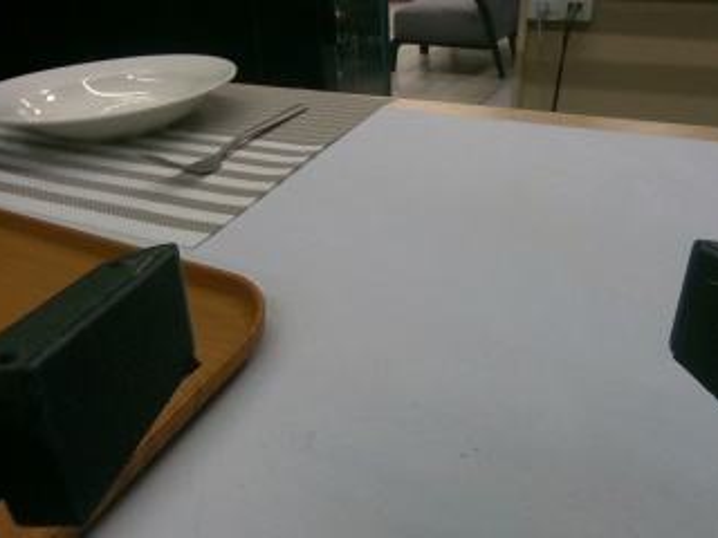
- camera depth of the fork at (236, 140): 15.7 inches
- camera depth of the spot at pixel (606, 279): 8.7 inches
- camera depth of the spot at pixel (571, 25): 51.6 inches
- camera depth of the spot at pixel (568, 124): 16.9 inches
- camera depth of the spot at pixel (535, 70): 55.3 inches
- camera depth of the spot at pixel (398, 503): 5.6 inches
